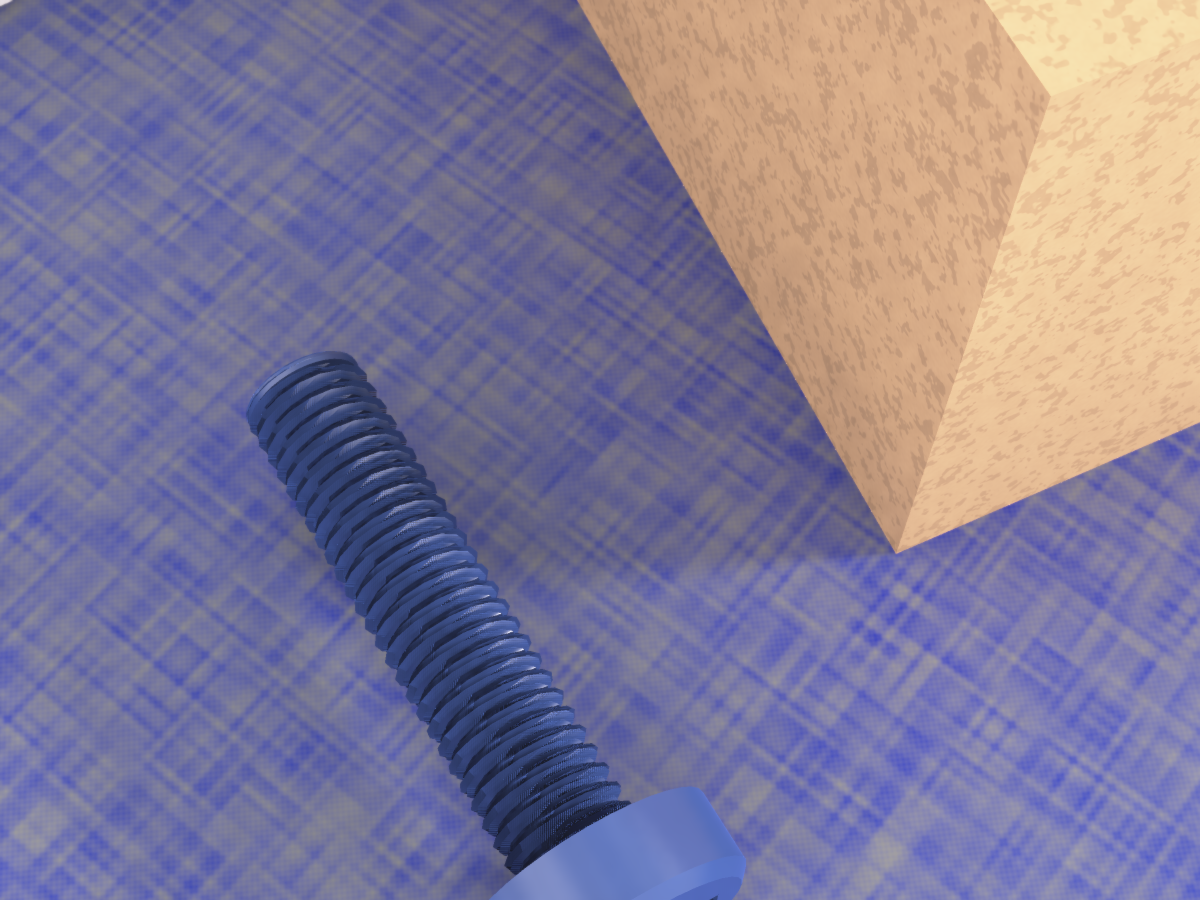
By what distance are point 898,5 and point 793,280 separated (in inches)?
3.16

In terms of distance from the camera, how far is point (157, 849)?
0.30 metres

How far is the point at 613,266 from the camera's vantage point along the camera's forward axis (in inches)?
13.66

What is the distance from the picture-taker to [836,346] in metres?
0.31

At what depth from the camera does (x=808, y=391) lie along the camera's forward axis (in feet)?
1.09

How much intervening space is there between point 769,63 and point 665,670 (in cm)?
9.4

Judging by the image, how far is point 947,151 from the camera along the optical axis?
24.6 centimetres

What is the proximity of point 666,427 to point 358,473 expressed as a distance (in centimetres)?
5.8

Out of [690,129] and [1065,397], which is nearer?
[1065,397]

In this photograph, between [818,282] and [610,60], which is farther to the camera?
[610,60]

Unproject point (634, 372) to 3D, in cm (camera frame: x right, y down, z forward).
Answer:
(0.6, -1.3, 33.8)

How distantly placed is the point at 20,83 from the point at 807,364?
0.15m

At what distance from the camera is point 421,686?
0.947ft

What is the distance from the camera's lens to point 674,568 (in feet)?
1.05

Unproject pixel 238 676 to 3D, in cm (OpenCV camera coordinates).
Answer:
(-5.6, 3.5, 31.3)

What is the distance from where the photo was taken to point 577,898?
260 millimetres

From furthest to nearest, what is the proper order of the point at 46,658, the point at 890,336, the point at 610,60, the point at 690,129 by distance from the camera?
the point at 610,60 → the point at 690,129 → the point at 46,658 → the point at 890,336
